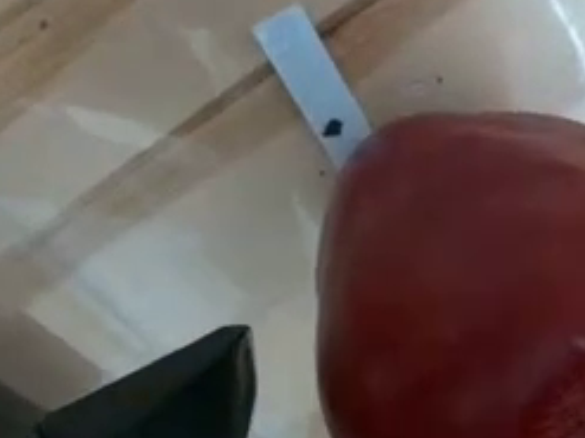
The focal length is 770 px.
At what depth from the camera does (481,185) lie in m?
0.09

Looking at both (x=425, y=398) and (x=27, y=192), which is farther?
(x=27, y=192)

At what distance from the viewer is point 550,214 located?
8.5 cm

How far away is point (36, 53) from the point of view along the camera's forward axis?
0.13 meters

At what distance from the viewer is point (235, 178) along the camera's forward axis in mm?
149

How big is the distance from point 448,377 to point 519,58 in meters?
0.08

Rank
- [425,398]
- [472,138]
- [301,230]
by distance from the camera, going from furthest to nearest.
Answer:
[301,230] → [472,138] → [425,398]

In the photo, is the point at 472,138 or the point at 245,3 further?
the point at 245,3

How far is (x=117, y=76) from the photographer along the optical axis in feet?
0.45

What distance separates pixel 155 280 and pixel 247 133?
36mm

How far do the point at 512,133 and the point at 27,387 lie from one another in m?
0.12

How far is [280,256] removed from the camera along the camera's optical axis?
15.9 cm

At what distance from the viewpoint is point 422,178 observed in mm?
101

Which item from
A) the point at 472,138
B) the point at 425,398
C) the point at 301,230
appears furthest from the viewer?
the point at 301,230

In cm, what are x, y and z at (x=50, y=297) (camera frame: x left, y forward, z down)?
(4.5, 15.8, 1.5)

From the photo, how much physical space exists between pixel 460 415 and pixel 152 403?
0.03 meters

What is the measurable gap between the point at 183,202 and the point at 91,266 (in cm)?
2.2

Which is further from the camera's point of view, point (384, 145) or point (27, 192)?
point (27, 192)

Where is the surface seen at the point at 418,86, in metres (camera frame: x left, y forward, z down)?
(-0.024, 0.142, -0.025)

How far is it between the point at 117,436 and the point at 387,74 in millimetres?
86

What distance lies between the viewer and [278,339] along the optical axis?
0.17 m

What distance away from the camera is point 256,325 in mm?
167

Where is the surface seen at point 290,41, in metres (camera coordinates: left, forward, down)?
(0.000, 0.135, -0.030)
